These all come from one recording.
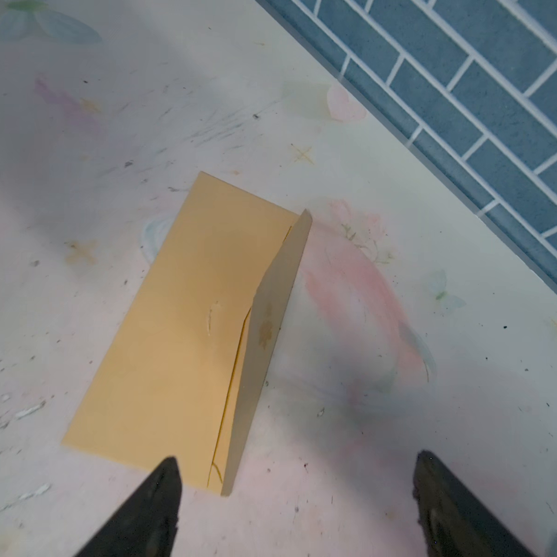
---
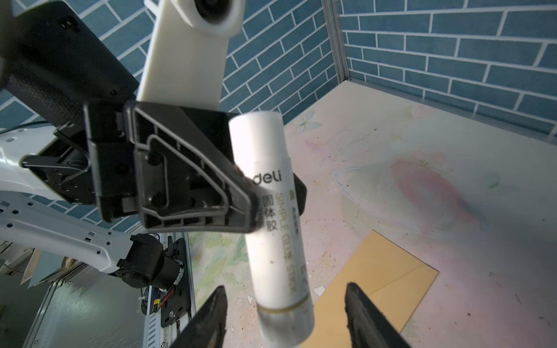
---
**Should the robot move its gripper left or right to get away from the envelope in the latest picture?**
Left.

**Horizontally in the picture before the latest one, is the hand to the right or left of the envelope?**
Right.

